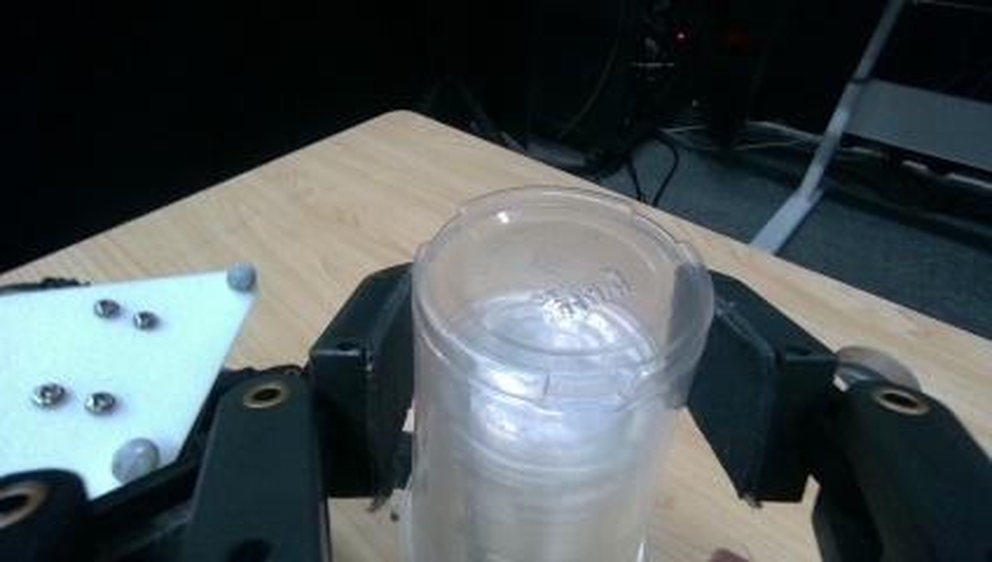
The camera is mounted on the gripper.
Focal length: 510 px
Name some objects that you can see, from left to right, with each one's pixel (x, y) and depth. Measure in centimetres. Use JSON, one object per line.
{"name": "white plastic board", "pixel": [85, 373], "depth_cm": 9.1}
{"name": "grey metal stand", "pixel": [789, 216], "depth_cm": 148.1}

